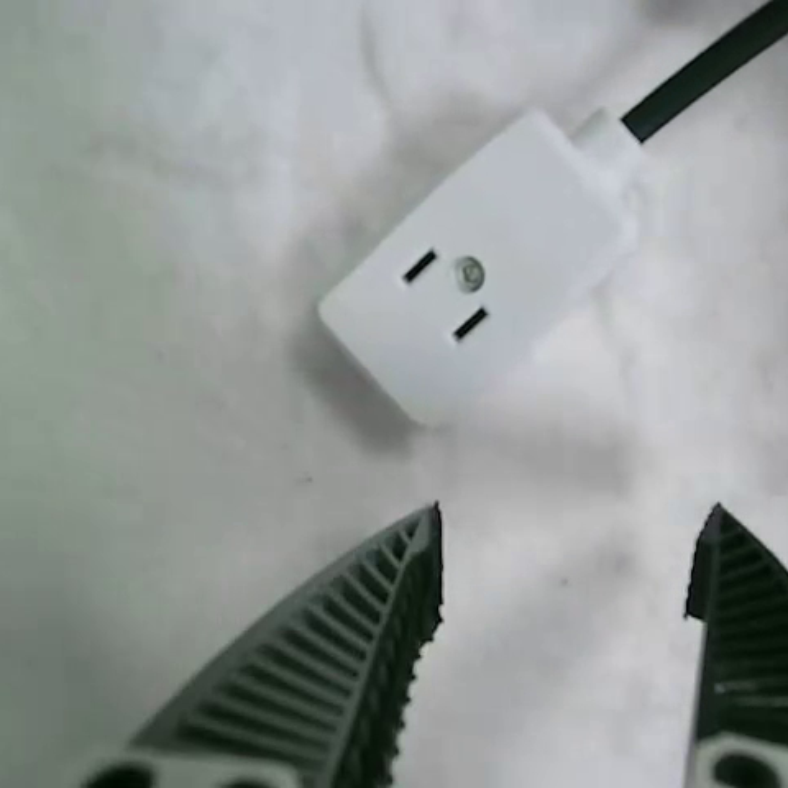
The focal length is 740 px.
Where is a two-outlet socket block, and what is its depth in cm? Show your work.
Position in the image: (529, 222)
Opposite edges: (371, 377), (624, 129)
Size in the image = √((624 − 371)² + (377 − 129)²) = 354 px
Physical size ≈ 4.9 cm
Distance = focal length × physical size / size in the image = 740 × 4.9 / 354 = 10.2 cm
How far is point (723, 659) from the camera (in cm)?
8.5
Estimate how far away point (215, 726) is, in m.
0.08
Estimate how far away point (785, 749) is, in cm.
7.1
